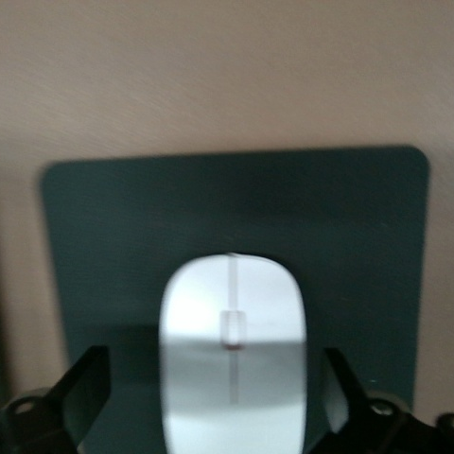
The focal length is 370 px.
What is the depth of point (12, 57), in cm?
14.5
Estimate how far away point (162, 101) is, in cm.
14.8
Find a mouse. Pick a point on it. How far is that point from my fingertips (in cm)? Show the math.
Where the fingertips would meet: at (215, 369), depth ≈ 16.4 cm
Mouse: at (234, 331), depth ≈ 15.3 cm
Forward = object depth − fingertip depth = 15.3 − 16.4 = -1.1 cm
Right of the fingertips ≈ 0.8 cm
Down from the fingertips ≈ -2.0 cm
Straight-line distance = √(forward² + right² + down²) = √((-1.1)² + 0.8² + (-2.0)²) = 2.4 cm
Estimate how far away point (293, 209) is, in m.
0.157
